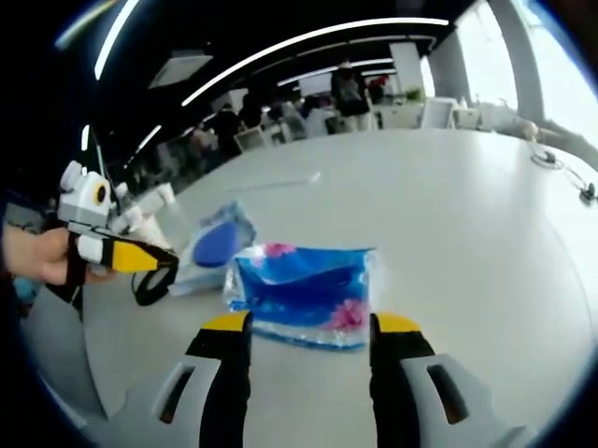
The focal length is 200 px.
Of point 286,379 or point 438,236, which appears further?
point 438,236

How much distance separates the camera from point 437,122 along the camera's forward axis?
3.724 feet

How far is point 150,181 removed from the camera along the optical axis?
135.94 inches

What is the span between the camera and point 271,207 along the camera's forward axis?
14.25 inches

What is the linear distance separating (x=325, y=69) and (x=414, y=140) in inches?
173.26

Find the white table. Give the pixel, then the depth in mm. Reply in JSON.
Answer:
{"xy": [448, 215], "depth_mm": 213}

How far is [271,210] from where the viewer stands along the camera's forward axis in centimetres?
35.0

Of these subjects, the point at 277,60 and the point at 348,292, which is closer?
the point at 348,292

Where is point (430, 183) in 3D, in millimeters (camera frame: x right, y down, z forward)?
(212, -78, 291)

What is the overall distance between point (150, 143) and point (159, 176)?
0.902 metres

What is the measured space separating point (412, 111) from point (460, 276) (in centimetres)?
311.2

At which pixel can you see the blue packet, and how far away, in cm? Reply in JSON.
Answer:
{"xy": [304, 294], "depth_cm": 16.2}

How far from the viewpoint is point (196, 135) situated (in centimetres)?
350.8

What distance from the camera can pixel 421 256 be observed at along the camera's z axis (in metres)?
0.177

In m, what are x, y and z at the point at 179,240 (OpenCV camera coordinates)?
(-0.278, 0.026, 0.363)

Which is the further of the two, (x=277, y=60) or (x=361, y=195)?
(x=277, y=60)

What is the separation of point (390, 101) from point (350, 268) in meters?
5.204

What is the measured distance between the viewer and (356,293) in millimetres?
151

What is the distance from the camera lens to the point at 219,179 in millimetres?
734
